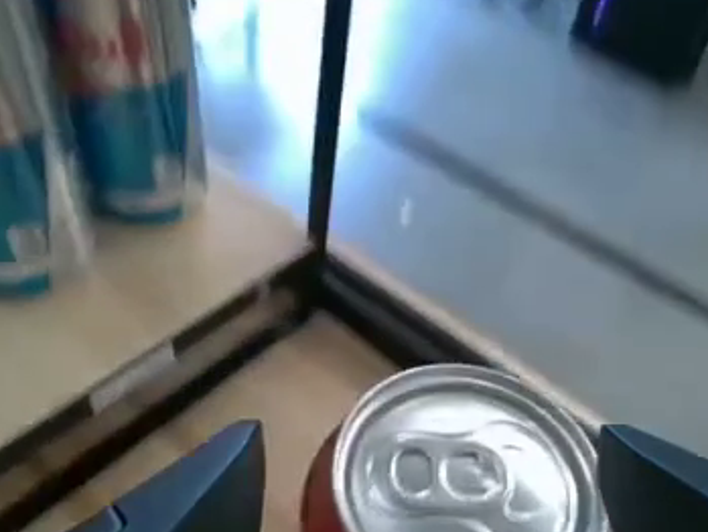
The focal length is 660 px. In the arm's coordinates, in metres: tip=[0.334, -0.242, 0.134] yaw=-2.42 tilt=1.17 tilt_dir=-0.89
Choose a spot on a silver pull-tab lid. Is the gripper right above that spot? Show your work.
Silver pull-tab lid: at (459, 518)
Going straight down, the gripper lands at: (431, 517)
Error right in the picture ≈ 0.006 m
Error up in the picture ≈ 0.000 m
Picture right, in the arm's axes = (cos(yaw), sin(yaw)) = (cos(-2.42), sin(-2.42)) = (-0.751, -0.661)
Picture up, in the arm's axes = (-sin(yaw), cos(yaw)) = (0.661, -0.751)
Move = error right × picture right + error up × picture up = 0.006 × (-0.751, -0.661) + 0.000 × (0.661, -0.751) = (-0.005, -0.004) m
New position = tip + move = (0.334, -0.242) + (-0.005, -0.004) = (0.329, -0.246) m
Length of the move = √((-0.005)² + (-0.004)²) = 0.006 m
Lined up (within 0.02 m)? 0.006 < 0.02, so yes
